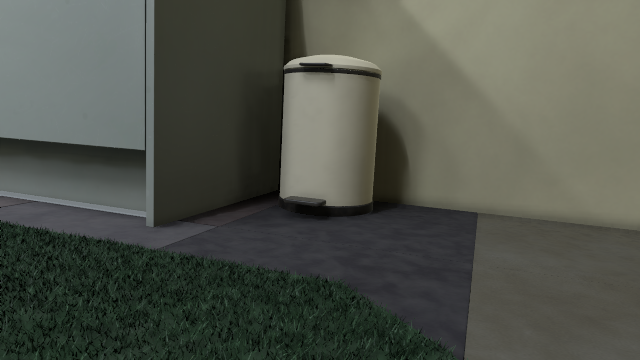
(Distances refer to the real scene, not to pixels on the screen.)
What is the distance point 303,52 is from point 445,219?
2.123 feet

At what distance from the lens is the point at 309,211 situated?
1.087 m

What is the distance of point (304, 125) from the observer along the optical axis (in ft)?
3.521

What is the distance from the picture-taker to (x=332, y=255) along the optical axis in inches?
30.71

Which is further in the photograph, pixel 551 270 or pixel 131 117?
pixel 131 117

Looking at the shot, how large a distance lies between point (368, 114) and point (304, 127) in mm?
158

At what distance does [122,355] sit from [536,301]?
51.9 cm

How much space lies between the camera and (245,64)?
1.176 m

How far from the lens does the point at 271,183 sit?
139.0cm

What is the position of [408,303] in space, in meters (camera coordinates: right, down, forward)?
(0.115, 0.161, 0.590)

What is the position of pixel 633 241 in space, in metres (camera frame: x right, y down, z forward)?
(0.691, 0.136, 1.000)

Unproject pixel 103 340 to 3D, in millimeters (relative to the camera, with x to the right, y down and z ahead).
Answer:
(-216, 160, 452)

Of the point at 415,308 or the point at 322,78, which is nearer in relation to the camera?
the point at 415,308

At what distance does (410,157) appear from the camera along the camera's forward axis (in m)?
1.289

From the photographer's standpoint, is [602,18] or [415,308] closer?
[415,308]

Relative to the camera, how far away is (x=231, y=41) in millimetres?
1104

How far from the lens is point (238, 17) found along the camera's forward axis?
1.123 meters

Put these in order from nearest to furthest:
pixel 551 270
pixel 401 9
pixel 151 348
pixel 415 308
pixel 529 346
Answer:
pixel 151 348 → pixel 529 346 → pixel 415 308 → pixel 551 270 → pixel 401 9

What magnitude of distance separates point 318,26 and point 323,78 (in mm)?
369

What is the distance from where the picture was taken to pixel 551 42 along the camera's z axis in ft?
3.732

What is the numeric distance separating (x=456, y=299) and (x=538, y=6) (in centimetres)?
87.6

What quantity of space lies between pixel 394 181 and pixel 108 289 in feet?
2.935

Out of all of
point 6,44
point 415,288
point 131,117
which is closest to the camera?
point 415,288
